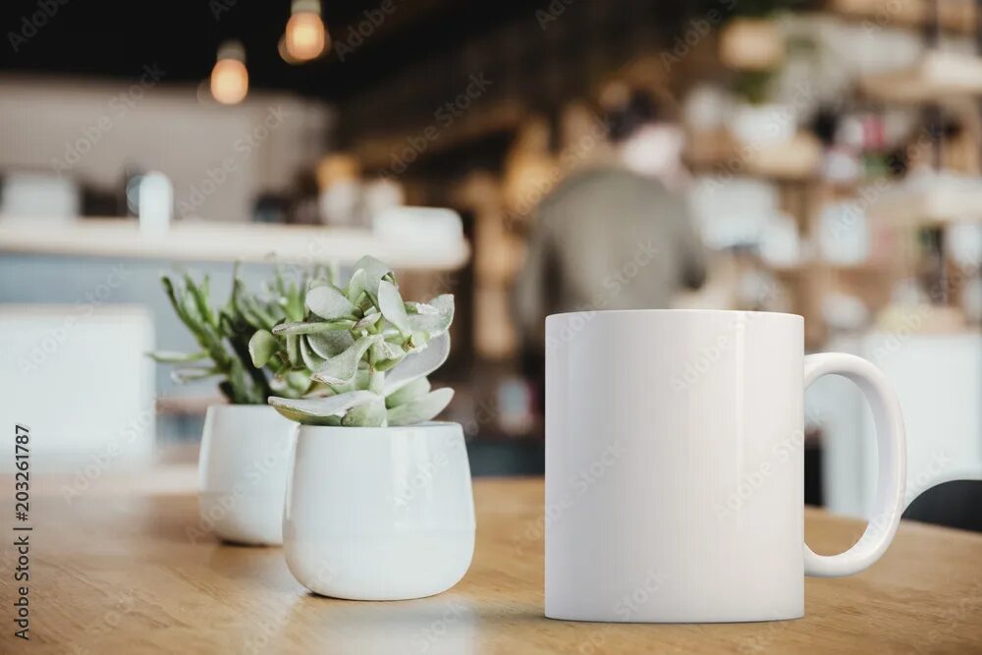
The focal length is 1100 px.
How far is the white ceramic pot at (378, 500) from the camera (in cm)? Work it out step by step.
Endpoints: (283, 515), (476, 517)
Real size ~ 10.6 cm
Apparent size = sqrt((476 - 283)**2 + (517 - 515)**2) = 193 px
Depth = focal length * real size / apparent size = 1100 * 10.6 / 193 = 60.4 cm
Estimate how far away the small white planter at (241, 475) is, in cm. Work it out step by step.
Endpoints: (252, 405), (235, 543)
Real size ~ 10.6 cm
Apparent size = sqrt((252 - 235)**2 + (543 - 405)**2) = 139 px
Depth = focal length * real size / apparent size = 1100 * 10.6 / 139 = 83.9 cm
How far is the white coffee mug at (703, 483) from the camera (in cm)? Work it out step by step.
Endpoints: (544, 469), (907, 469)
Real size ~ 17.6 cm
Apparent size = 907 - 544 = 363 px
Depth = focal length * real size / apparent size = 1100 * 17.6 / 363 = 53.3 cm
